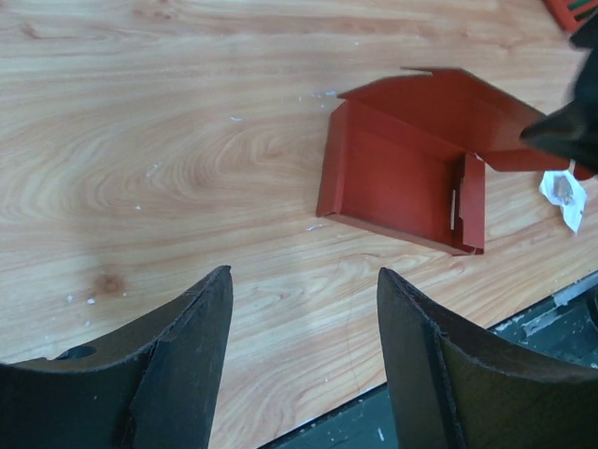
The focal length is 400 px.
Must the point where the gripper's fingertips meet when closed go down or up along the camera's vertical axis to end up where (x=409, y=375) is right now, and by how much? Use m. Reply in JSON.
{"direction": "down", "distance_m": 0.019}

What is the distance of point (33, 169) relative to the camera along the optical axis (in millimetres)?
210

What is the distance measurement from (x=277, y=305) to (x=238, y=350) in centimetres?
3.6

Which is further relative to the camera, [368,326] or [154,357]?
[368,326]

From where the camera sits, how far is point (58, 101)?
0.720 ft

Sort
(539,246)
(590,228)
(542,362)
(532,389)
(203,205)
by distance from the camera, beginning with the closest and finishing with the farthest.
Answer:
(532,389) < (542,362) < (203,205) < (539,246) < (590,228)

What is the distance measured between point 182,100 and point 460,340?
22.1cm

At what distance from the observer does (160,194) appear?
9.27 inches

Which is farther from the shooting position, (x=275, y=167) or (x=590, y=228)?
(x=590, y=228)

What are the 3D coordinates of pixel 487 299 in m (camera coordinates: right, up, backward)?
(0.160, -0.064, -0.338)

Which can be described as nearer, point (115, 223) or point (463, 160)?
point (115, 223)

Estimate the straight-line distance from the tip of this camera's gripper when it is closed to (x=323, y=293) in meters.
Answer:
0.13

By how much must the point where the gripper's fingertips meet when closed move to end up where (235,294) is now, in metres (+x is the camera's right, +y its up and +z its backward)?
(-0.040, -0.023, -0.096)

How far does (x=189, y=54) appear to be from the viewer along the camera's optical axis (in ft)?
0.84

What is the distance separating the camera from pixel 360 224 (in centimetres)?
28.3

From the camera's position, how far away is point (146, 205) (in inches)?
9.09

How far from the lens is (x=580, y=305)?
15.46 inches

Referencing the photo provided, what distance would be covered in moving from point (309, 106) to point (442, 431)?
0.25m

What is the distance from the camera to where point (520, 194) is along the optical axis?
0.38 meters

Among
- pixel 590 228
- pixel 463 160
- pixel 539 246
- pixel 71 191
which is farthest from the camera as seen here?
pixel 590 228

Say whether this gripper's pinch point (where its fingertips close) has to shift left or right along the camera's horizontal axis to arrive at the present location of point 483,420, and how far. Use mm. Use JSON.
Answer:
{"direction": "right", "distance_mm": 26}

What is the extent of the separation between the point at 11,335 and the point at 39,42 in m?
0.15

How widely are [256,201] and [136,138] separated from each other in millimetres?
79

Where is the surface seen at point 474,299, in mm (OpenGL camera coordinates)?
(146, -63, -331)

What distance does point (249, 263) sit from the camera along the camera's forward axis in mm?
252

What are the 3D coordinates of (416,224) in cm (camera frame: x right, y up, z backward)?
(9.2, 0.0, -31.3)

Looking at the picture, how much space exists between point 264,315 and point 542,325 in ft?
0.89
